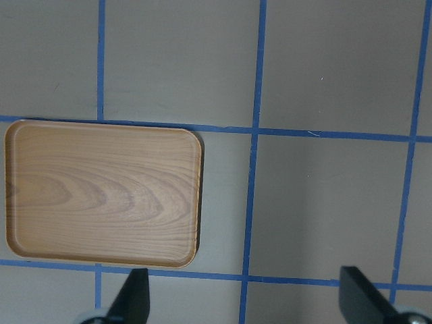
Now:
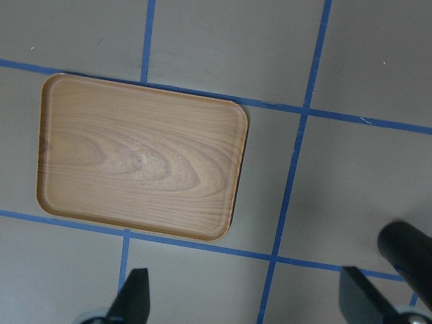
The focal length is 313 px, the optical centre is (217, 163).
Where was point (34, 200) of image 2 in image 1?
[5, 244]
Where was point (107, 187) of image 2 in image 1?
[75, 223]
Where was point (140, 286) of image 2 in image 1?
on the gripper
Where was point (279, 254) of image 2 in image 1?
[249, 273]
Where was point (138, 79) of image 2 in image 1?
[95, 118]
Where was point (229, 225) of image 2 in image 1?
[196, 249]
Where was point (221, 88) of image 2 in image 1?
[173, 117]
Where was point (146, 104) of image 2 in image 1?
[105, 140]
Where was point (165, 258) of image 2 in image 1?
hidden
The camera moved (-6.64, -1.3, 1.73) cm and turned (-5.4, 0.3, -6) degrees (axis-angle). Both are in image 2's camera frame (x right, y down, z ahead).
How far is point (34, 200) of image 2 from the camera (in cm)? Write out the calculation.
Same point in image 1: (5, 244)
Lens distortion: small
Corrected for the turn = (5, 244) rotated by (5.4, -0.3, 6) degrees = (0, 191)
Parallax in x = 0 - 34 = -34 px
Pixels from centre = 0 - 217 = -217 px
Depth = (focal length * move right - pixels from centre * move ahead) / parallax = (313 * (-6.64) - (-217) * 1.73) / (-34) = (-2078.32 - (-375.41)) / (-34) = -1702.91 / (-34) = 50.1 cm
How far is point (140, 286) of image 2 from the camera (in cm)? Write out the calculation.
Same point in image 1: it moves with the camera, so can't triangulate
Estimated depth ≈ 13.4 cm
